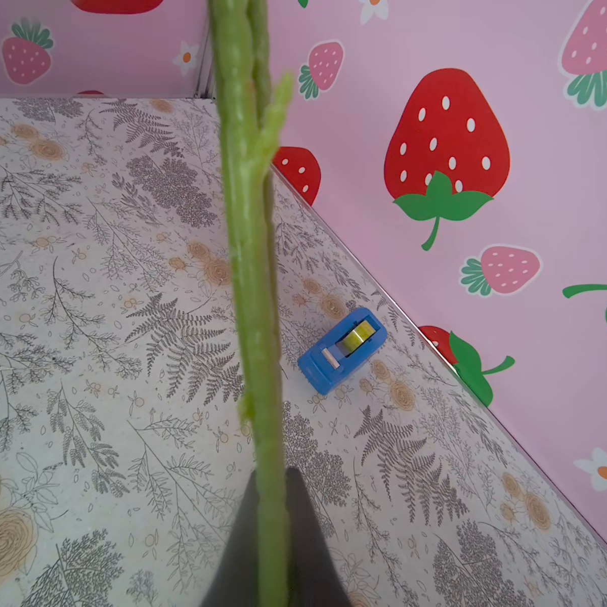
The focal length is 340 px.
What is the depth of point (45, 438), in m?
0.285
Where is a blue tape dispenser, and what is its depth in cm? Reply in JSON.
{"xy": [337, 355], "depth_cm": 41.0}
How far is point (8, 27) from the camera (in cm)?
48.7
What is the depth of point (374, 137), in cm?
54.1
